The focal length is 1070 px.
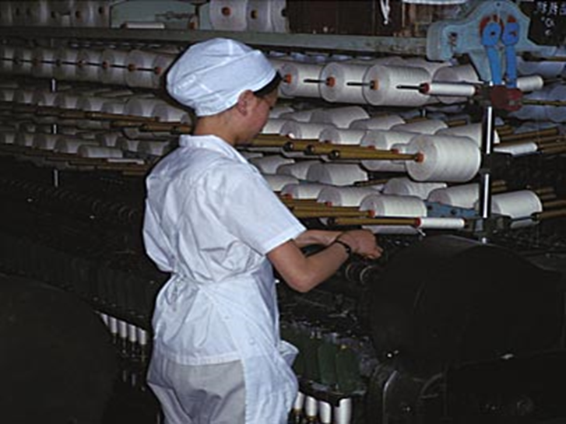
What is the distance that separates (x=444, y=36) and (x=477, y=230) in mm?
574

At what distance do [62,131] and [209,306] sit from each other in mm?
3073

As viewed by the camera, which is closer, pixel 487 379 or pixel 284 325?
pixel 487 379

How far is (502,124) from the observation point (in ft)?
11.5

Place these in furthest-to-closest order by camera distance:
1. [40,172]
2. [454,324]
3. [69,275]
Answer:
[40,172] > [69,275] > [454,324]

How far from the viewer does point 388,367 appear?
2650mm

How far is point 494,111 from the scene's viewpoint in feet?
9.61

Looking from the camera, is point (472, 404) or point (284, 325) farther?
point (284, 325)

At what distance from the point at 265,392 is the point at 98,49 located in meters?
2.74

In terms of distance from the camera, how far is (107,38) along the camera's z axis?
4328 millimetres

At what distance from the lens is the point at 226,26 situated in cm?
396

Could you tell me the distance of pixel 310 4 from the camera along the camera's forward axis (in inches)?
136

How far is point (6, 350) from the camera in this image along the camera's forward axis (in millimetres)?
3119

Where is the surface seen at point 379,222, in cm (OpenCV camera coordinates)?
(27, 3, 300)

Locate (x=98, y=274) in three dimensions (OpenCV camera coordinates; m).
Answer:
(-0.70, 0.24, 4.07)

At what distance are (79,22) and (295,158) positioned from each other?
1.48 m

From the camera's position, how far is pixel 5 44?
5.55m

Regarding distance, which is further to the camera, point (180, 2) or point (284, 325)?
point (180, 2)

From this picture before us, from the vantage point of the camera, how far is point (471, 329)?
2594mm

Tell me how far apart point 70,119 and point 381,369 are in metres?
2.42

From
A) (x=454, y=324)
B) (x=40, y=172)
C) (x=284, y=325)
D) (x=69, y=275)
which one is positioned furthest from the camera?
(x=40, y=172)

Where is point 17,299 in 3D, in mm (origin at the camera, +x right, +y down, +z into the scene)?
(-793, 263, 3197)

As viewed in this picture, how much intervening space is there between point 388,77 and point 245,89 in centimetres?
79
